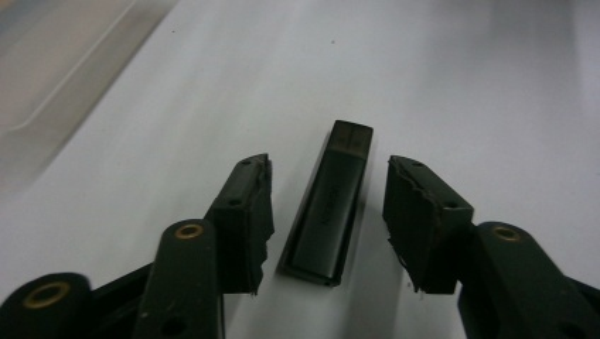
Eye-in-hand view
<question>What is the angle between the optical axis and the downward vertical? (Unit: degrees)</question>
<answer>30°</answer>
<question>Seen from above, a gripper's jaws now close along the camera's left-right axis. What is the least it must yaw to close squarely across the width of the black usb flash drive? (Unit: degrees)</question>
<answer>19°</answer>
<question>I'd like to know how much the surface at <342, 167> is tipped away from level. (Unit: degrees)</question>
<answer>3°</answer>
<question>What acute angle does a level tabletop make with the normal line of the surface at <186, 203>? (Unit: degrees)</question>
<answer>90°</answer>
